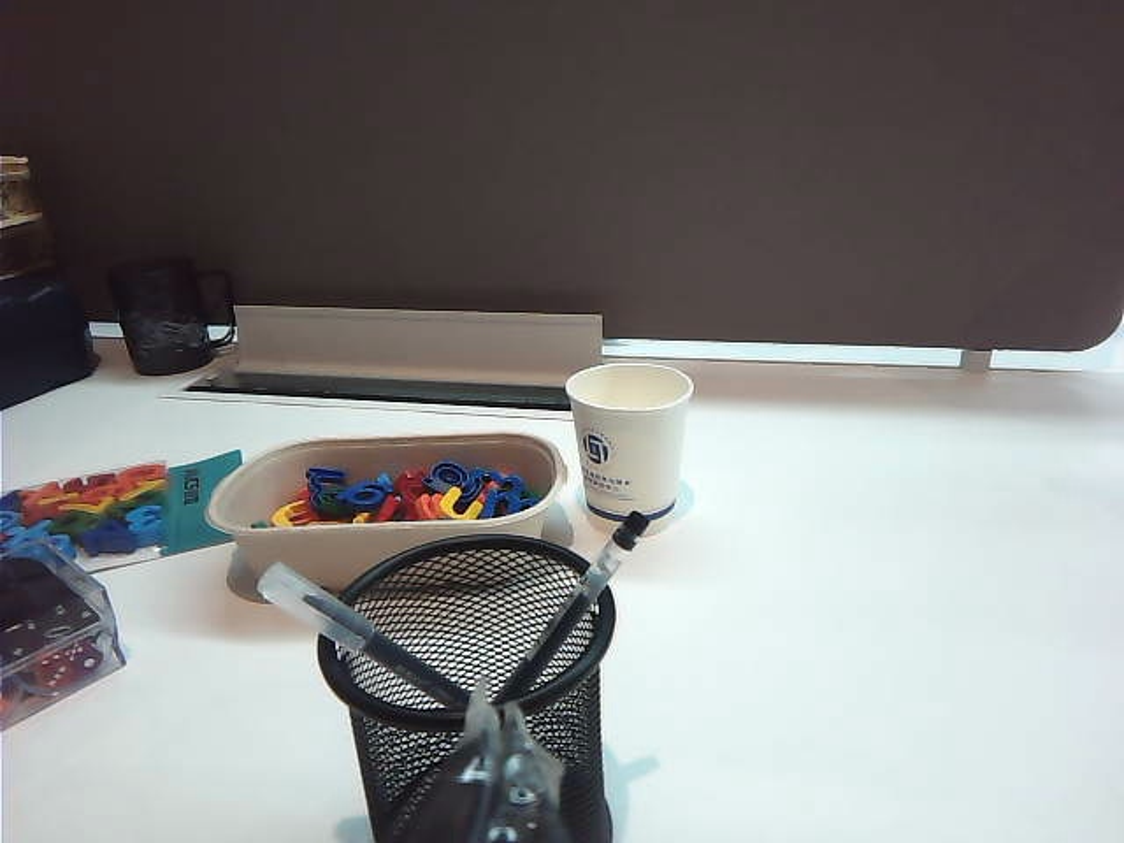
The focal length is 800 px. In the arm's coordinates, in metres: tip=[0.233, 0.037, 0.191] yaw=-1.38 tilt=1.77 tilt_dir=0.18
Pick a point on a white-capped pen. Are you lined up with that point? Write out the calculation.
White-capped pen: pixel (346, 624)
Where the gripper would land if lowered vertically: below the image
Error right in the image ≈ -0.062 m
Error up in the image ≈ 0.119 m
Image right, in the arm's axes = (cos(yaw), sin(yaw)) = (cos(-1.38), sin(-1.38)) = (0.190, -0.982)
Image up, in the arm's axes = (-sin(yaw), cos(yaw)) = (0.982, 0.190)
Move = error right * image right + error up * image up = -0.062 * (0.190, -0.982) + 0.119 * (0.982, 0.190) = (0.105, 0.083) m
New position = tip + move = (0.233, 0.037) + (0.105, 0.083) = (0.338, 0.120) m
Length of the move = sqrt(0.105^2 + 0.083^2) = 0.134 m
Lined up (within 0.02 m)? 0.134 >= 0.02, so no
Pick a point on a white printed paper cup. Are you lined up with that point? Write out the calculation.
White printed paper cup: pixel (627, 441)
Where the gripper would land if lowered vertically: below the image
Error right in the image ≈ 0.028 m
Error up in the image ≈ 0.327 m
Image right, in the arm's axes = (cos(yaw), sin(yaw)) = (cos(-1.38), sin(-1.38)) = (0.190, -0.982)
Image up, in the arm's axes = (-sin(yaw), cos(yaw)) = (0.982, 0.190)
Move = error right * image right + error up * image up = 0.028 * (0.190, -0.982) + 0.327 * (0.982, 0.190) = (0.326, 0.035) m
New position = tip + move = (0.233, 0.037) + (0.326, 0.035) = (0.559, 0.072) m
Length of the move = sqrt(0.326^2 + 0.035^2) = 0.328 m
Lined up (within 0.02 m)? 0.328 >= 0.02, so no
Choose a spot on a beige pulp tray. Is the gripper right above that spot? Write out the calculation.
Beige pulp tray: pixel (390, 499)
Where the gripper would land if lowered vertically: below the image
Error right in the image ≈ -0.108 m
Error up in the image ≈ 0.336 m
Image right, in the arm's axes = (cos(yaw), sin(yaw)) = (cos(-1.38), sin(-1.38)) = (0.190, -0.982)
Image up, in the arm's axes = (-sin(yaw), cos(yaw)) = (0.982, 0.190)
Move = error right * image right + error up * image up = -0.108 * (0.190, -0.982) + 0.336 * (0.982, 0.190) = (0.309, 0.170) m
New position = tip + move = (0.233, 0.037) + (0.309, 0.170) = (0.542, 0.207) m
Length of the move = sqrt(0.309^2 + 0.170^2) = 0.353 m
Lined up (within 0.02 m)? 0.353 >= 0.02, so no
